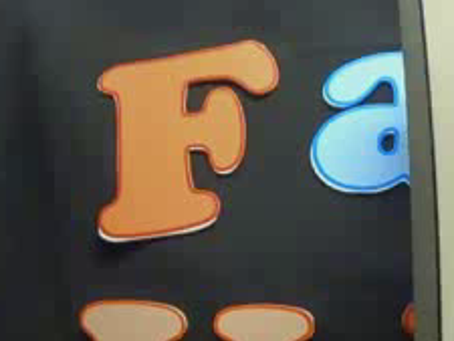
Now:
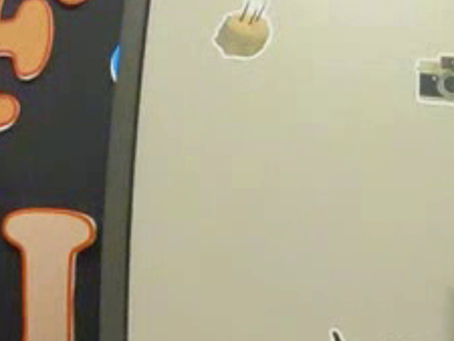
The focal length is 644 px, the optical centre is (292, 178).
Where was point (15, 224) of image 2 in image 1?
[226, 321]
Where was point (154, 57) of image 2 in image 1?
[445, 170]
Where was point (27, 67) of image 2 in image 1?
[223, 161]
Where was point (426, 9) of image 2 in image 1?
out of view
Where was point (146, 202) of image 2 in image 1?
[453, 309]
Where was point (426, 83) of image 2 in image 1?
out of view
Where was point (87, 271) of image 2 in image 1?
out of view
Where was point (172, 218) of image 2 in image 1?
out of view
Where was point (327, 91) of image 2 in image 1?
out of view
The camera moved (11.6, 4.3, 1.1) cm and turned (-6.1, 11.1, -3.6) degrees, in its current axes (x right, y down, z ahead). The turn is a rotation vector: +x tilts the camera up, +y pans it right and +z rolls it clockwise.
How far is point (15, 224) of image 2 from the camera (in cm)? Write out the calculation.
Match in image 1: (226, 321)
Lens distortion: too large to triangulate
Estimated depth ~ 84.4 cm
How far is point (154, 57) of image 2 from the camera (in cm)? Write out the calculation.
Match in image 1: (445, 170)
Lens distortion: too large to triangulate
Estimated depth ~ 42.2 cm
